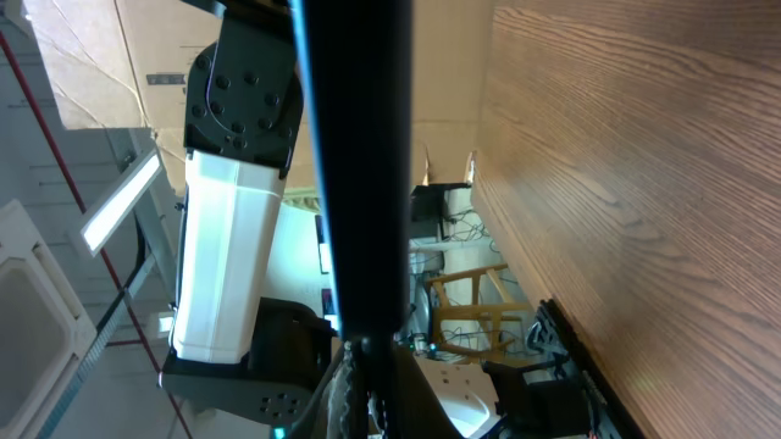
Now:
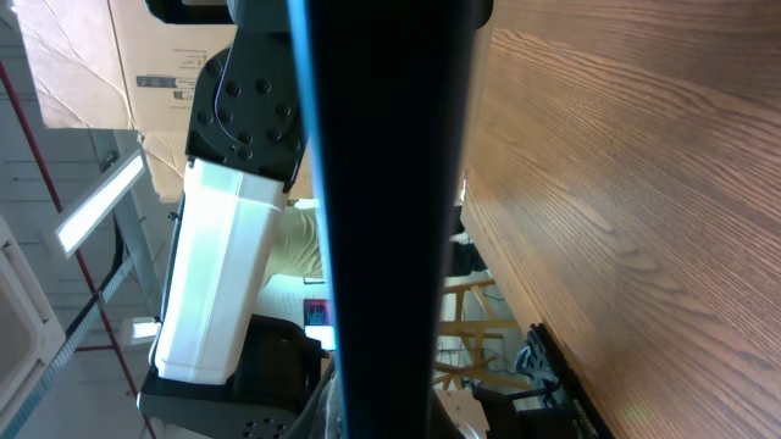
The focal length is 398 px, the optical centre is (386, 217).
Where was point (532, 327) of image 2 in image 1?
[542, 303]
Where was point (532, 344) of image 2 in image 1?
[542, 319]
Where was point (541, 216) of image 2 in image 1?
[547, 193]
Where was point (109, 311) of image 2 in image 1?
[135, 307]
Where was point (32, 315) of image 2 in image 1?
[64, 312]
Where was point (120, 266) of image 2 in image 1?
[143, 263]
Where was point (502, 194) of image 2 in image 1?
[509, 173]
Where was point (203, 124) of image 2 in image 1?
moved
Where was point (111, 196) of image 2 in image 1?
[131, 196]
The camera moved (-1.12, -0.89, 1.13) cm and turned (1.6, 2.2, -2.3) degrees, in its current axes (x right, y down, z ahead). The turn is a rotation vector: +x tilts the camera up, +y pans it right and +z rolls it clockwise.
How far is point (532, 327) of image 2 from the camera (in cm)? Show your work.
Same point in image 1: (542, 303)
Lens distortion: small
With the camera's turn undone = (542, 303) rotated by (-1.6, -2.2, 2.3) degrees = (522, 319)
Disparity in x = 522 − 532 = -10 px
Pixels from centre = 522 − 386 = 136 px
Depth = (focal length × move right − pixels from centre × move ahead) / disparity = (398 × (-1.12) − 136 × 1.13) / (-10) = (-445.76 − 153.68) / (-10) = -599.44 / (-10) = 59.9 cm
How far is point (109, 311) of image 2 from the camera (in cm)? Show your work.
Same point in image 1: (135, 307)
Lens distortion: small
With the camera's turn undone = (135, 307) rotated by (-1.6, -2.2, 2.3) degrees = (108, 310)
Disparity in x = 108 − 109 = -1 px, too small to triangulate
Depth ≈ 379.8 cm
